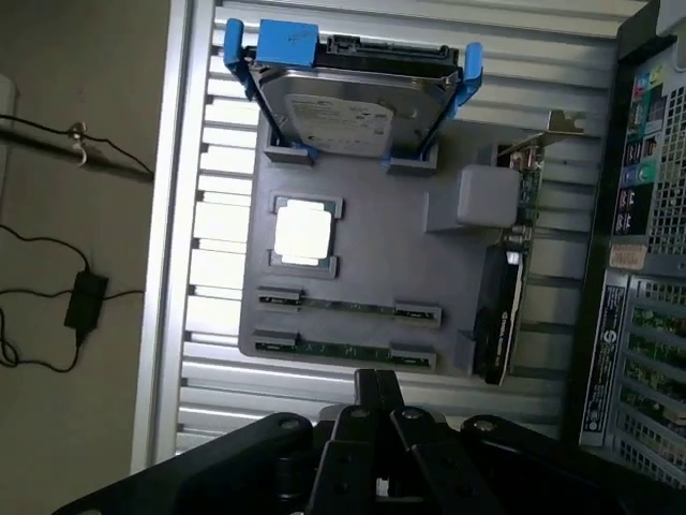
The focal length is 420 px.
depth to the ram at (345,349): 34.5 cm
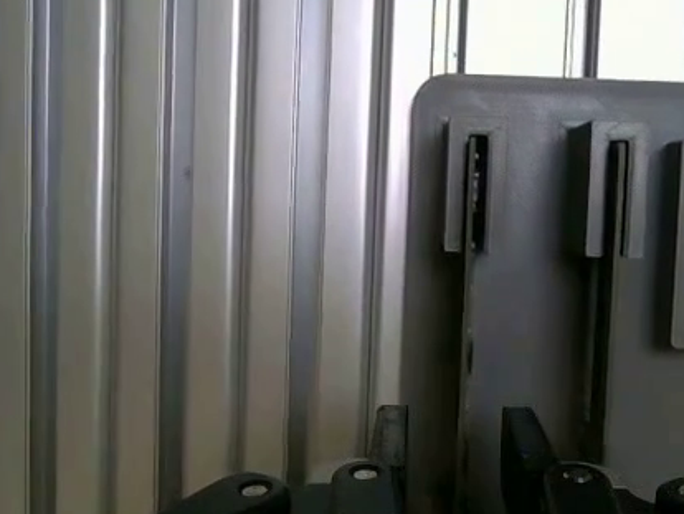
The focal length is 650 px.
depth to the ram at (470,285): 16.0 cm
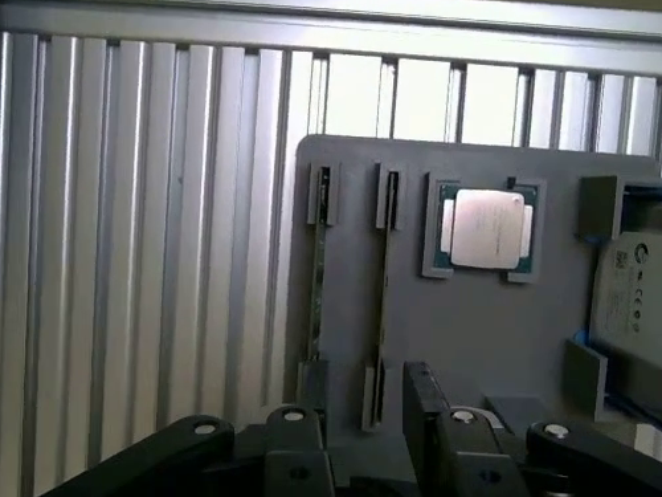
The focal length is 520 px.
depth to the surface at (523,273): 28.8 cm
